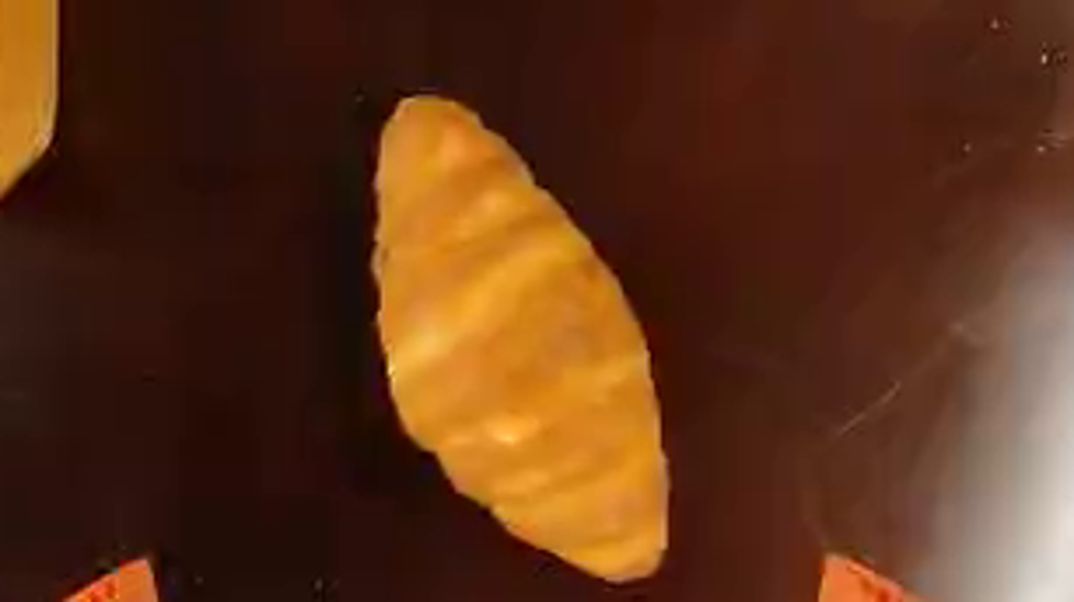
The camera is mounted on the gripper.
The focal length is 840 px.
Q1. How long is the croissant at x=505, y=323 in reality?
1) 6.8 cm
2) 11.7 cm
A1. 2

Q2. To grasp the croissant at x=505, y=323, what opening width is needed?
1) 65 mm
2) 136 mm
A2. 1

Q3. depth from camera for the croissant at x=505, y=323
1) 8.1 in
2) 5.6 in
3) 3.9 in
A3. 1

